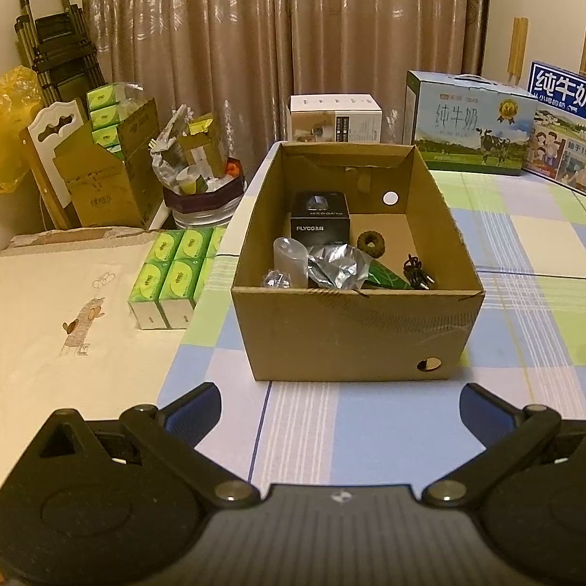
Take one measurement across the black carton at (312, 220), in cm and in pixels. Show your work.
True size ≈ 8.0 cm
Edges: (289, 221), (349, 220)
Size in pixels = sqrt((349 - 289)^2 + (221 - 220)^2) = 60 px
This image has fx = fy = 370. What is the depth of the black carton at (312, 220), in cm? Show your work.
Distance from the camera = focal length * true size / size in pixels = 370 * 8.0 / 60 = 49.3 cm
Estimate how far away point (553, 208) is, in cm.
66.9
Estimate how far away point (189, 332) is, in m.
0.422
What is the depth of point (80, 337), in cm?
74.4
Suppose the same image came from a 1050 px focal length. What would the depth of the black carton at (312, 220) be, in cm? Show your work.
Distance from the camera = focal length * true size / size in pixels = 1050 * 8.0 / 60 = 140.0 cm
